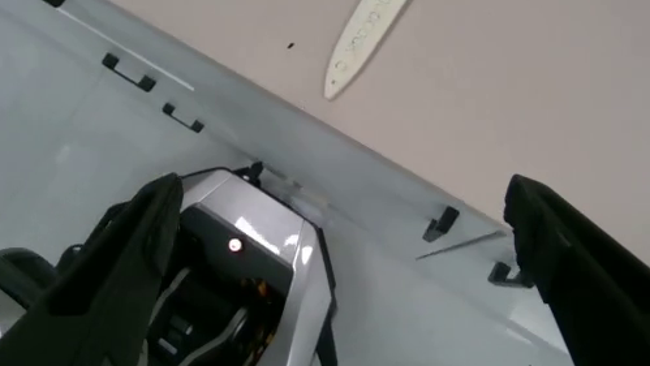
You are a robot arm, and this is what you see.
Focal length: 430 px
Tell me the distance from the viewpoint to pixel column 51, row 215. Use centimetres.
117.4

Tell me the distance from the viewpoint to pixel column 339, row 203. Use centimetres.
85.3

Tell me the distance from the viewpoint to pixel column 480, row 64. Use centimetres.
28.0

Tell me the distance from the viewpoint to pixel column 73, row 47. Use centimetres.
113.0

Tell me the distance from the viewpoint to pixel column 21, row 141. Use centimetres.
117.5

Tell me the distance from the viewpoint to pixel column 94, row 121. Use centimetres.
112.9

